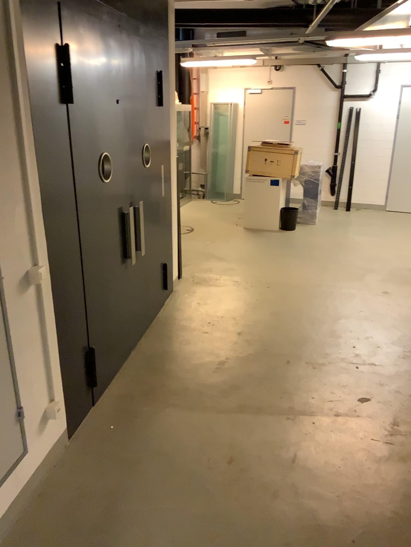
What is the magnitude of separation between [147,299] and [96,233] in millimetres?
1390

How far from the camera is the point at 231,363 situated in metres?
3.63

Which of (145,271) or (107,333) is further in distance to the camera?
(145,271)

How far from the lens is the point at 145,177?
394cm

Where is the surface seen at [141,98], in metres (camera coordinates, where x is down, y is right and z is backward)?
(-1.38, -0.51, -3.71)

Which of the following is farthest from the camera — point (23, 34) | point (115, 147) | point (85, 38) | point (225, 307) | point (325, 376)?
point (225, 307)

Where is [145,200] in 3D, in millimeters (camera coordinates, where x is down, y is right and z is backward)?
(-586, -518, -4008)

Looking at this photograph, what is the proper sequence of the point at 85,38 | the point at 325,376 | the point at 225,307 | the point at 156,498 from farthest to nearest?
1. the point at 225,307
2. the point at 325,376
3. the point at 85,38
4. the point at 156,498

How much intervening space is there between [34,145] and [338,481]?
7.66 ft

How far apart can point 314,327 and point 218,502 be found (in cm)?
224

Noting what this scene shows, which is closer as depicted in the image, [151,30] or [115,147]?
[115,147]

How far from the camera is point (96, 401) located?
312 centimetres

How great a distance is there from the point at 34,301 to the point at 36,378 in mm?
409

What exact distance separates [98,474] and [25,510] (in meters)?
0.39

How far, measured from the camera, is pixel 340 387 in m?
3.31

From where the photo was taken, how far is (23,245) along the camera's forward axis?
212 centimetres

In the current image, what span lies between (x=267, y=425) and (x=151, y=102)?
109 inches

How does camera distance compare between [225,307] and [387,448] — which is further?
[225,307]

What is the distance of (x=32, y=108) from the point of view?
7.03 feet

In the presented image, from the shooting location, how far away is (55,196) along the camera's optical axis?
2.41m

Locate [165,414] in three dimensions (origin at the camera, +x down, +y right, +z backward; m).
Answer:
(0.97, -0.26, -3.00)

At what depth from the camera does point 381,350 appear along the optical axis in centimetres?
382

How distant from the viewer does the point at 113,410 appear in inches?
119
